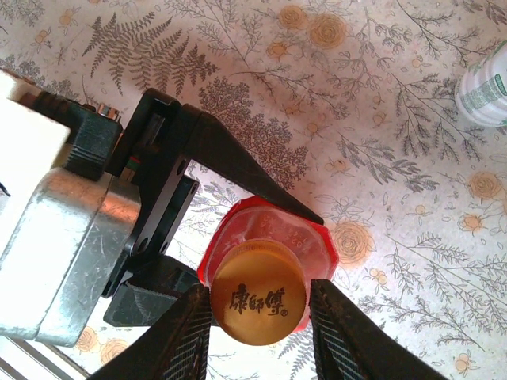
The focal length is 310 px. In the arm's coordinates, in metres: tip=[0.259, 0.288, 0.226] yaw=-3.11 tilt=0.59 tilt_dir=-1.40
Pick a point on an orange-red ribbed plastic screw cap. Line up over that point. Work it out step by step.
Orange-red ribbed plastic screw cap: pixel (257, 299)
Spot straight below the gripper: (261, 296)
Error right in the image ≈ 0.000 m
Error up in the image ≈ 0.000 m
Image right, in the arm's axes = (cos(yaw), sin(yaw)) = (cos(-3.11), sin(-3.11)) = (-1.000, -0.032)
Image up, in the arm's axes = (-sin(yaw), cos(yaw)) = (0.032, -1.000)
Move = error right × image right + error up × image up = 0.000 × (-1.000, -0.032) + 0.000 × (0.032, -1.000) = (0.000, 0.000) m
Goal = tip + move = (0.259, 0.288) + (0.000, 0.000) = (0.259, 0.288) m
Length of the move = √(0.000² + 0.000²) = 0.000 m
Lined up before the move (within 0.02 m)? 0.000 < 0.02, so yes
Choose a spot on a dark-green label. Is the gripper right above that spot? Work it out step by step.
Dark-green label: pixel (485, 87)
Spot straight below the gripper: (261, 296)
Error right in the image ≈ 0.177 m
Error up in the image ≈ 0.135 m
Image right, in the arm's axes = (cos(yaw), sin(yaw)) = (cos(-3.11), sin(-3.11)) = (-1.000, -0.032)
Image up, in the arm's axes = (-sin(yaw), cos(yaw)) = (0.032, -1.000)
Move = error right × image right + error up × image up = 0.177 × (-1.000, -0.032) + 0.135 × (0.032, -1.000) = (-0.173, -0.141) m
Goal = tip + move = (0.259, 0.288) + (-0.173, -0.141) = (0.086, 0.147) m
Length of the move = √((-0.173)² + (-0.141)²) = 0.223 m
Lined up (within 0.02 m)? 0.223 ≥ 0.02, so no
